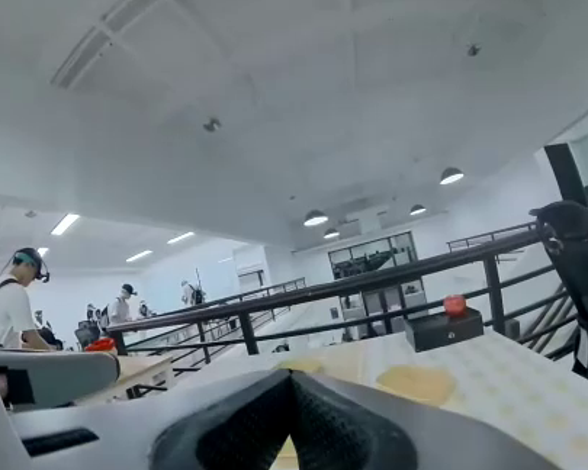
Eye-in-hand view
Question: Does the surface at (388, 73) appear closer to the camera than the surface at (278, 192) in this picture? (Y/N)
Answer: Y.

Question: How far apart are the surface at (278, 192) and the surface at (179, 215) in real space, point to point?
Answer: About 2.66 metres.

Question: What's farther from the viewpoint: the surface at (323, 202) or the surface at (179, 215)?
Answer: It's the surface at (323, 202).

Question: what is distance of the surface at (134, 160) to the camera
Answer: Around 2.32 metres.

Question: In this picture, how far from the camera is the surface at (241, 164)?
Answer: That's 4.04 metres.

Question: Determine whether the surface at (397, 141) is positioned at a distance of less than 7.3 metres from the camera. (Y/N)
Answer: Y.

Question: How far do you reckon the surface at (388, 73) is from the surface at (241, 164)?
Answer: Close to 2.89 metres.

